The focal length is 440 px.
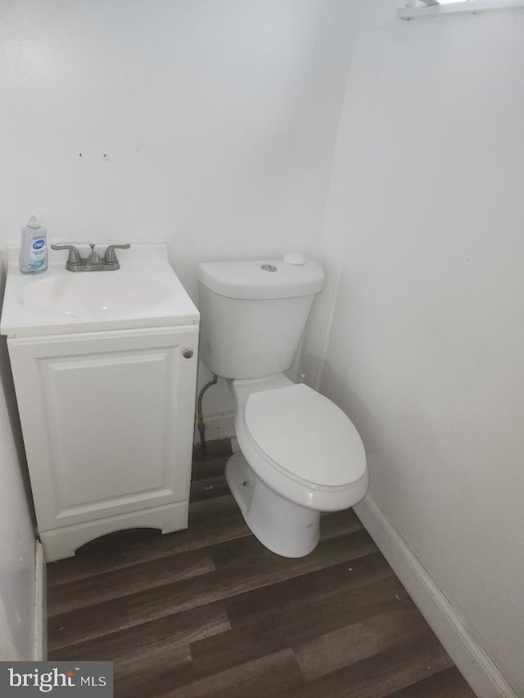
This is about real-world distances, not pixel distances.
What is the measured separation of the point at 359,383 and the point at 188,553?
31.9 inches

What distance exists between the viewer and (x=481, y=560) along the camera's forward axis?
1.13 metres

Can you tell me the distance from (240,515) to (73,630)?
607 millimetres

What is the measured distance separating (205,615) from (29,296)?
1032 millimetres

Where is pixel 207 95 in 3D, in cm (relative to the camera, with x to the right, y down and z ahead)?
(-16, -76, 133)

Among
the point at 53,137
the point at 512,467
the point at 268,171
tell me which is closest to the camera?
the point at 512,467

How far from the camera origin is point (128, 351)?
1.13 metres

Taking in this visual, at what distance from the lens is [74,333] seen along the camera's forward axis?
3.44ft

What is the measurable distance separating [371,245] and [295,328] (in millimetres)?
371

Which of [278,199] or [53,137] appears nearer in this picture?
[53,137]

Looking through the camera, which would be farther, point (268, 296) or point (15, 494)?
point (268, 296)

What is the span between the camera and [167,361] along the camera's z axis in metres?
1.18

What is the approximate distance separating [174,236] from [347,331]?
700 millimetres

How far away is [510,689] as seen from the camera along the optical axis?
1.07 metres

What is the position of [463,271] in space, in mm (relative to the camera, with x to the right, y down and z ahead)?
(503, -194, 1106)

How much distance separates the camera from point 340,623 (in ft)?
4.27

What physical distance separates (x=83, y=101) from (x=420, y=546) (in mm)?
1613

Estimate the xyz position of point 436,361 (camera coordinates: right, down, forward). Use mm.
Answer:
(481, 34, 1221)

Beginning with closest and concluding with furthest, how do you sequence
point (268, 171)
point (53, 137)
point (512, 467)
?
point (512, 467), point (53, 137), point (268, 171)

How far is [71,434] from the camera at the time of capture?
3.86 ft

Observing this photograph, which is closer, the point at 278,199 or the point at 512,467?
the point at 512,467

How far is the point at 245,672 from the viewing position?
3.81ft

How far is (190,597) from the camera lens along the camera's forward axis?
51.9 inches
